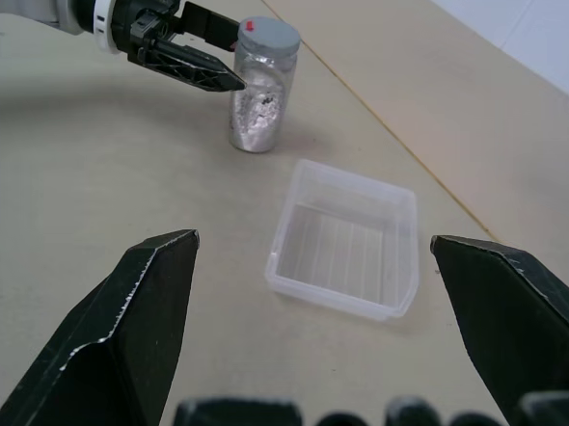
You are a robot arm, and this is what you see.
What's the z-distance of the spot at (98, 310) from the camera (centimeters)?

Roughly 6.3 cm.

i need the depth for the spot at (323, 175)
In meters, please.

Roughly 0.319 m.

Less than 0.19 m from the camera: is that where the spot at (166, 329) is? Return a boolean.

True

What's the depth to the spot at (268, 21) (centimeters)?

Roughly 31.0 cm.

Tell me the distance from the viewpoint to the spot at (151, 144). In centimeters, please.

Roughly 34.4 cm.

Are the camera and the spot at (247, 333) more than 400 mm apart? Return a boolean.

False

